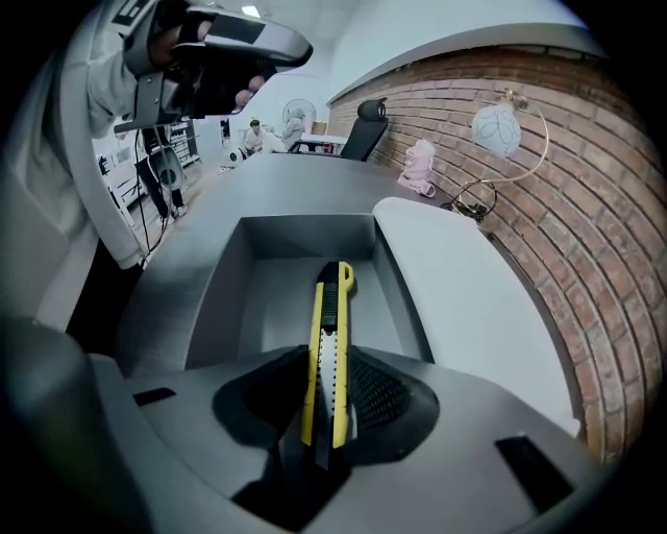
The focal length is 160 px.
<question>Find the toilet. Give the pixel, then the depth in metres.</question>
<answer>I can't find the toilet in this picture.</answer>
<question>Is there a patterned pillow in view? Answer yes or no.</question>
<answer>no</answer>
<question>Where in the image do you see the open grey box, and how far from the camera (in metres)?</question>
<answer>(235, 287), 0.119 meters</answer>
